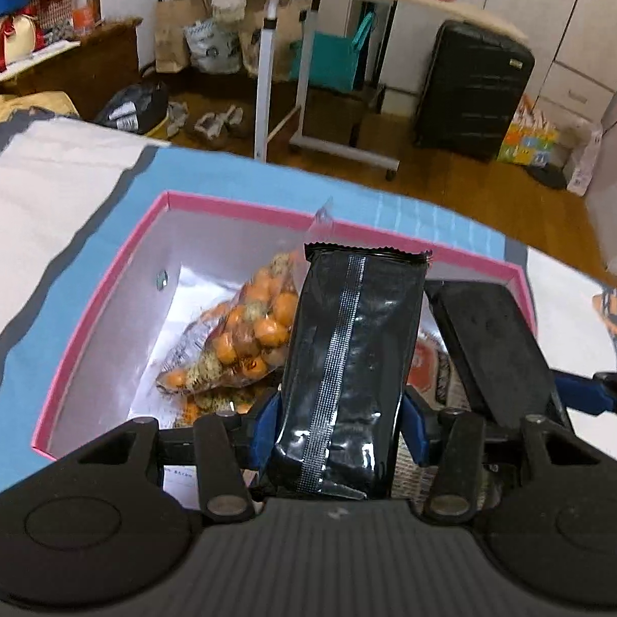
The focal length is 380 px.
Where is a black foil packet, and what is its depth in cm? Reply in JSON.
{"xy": [348, 370], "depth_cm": 14.0}
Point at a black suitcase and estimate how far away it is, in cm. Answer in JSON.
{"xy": [471, 90], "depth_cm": 116.1}
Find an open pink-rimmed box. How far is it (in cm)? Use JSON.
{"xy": [76, 344], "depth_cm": 18.2}
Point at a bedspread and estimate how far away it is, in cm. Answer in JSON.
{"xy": [210, 172], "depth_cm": 44.9}
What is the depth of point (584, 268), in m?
1.148
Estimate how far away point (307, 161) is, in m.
1.218
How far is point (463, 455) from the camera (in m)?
0.077
